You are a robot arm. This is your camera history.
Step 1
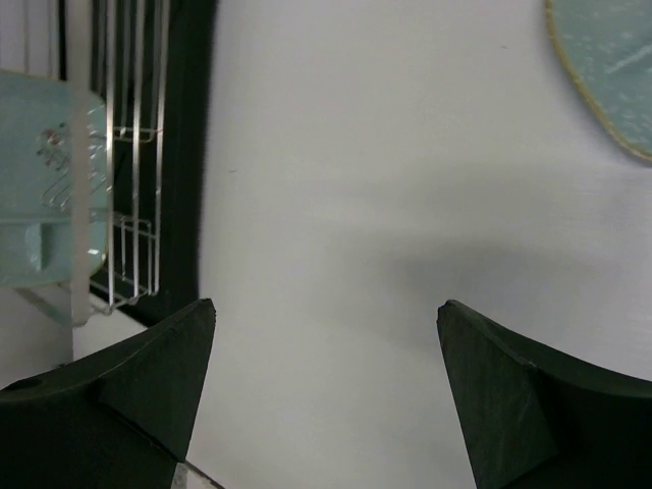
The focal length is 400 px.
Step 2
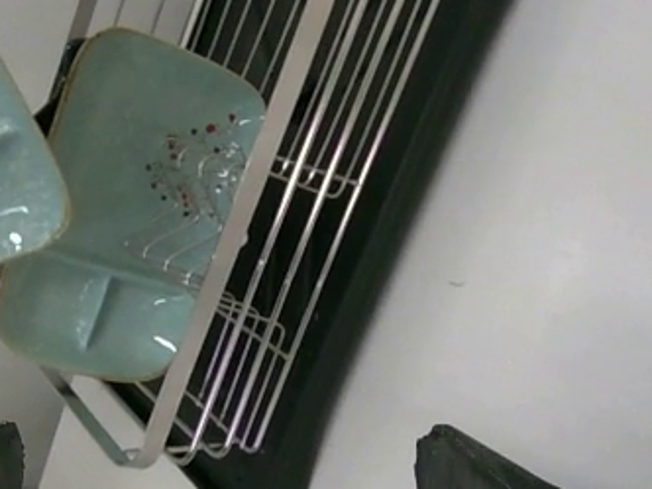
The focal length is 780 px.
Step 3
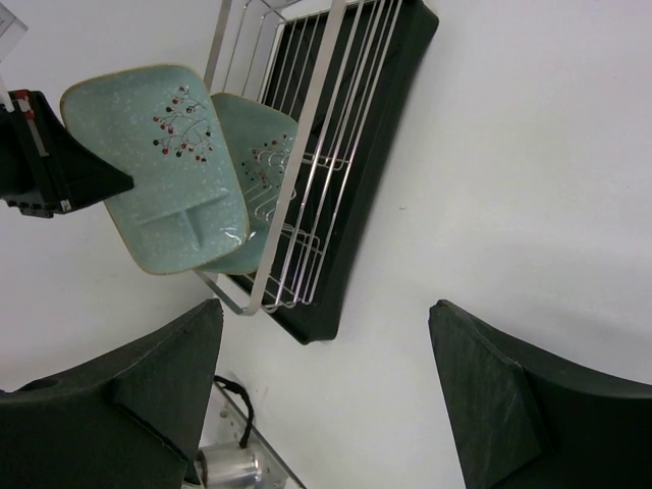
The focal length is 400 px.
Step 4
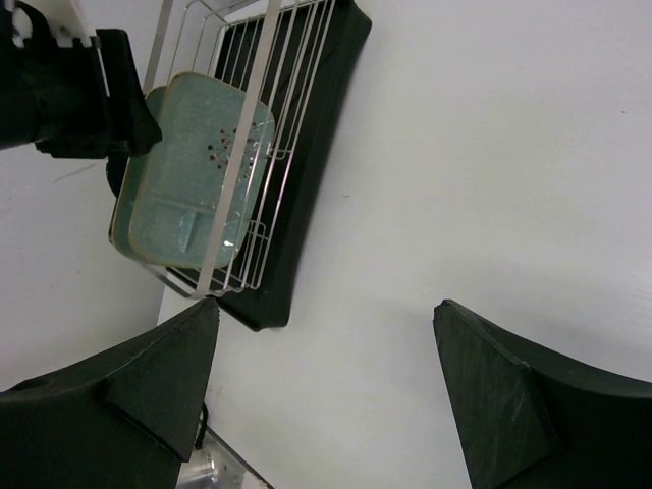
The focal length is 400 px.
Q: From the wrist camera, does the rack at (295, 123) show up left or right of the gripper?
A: Left.
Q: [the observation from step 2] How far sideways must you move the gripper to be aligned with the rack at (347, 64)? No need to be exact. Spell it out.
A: Seven centimetres to the right.
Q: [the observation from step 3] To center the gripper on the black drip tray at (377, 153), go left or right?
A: Right.
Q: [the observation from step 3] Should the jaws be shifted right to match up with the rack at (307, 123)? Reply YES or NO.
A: NO.
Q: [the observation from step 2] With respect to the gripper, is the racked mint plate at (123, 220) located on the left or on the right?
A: Left.
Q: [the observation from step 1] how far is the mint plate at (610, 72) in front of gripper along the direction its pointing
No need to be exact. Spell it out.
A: Thirteen centimetres.
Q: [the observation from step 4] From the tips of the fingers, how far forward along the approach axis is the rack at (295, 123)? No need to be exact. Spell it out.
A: Thirty-five centimetres.
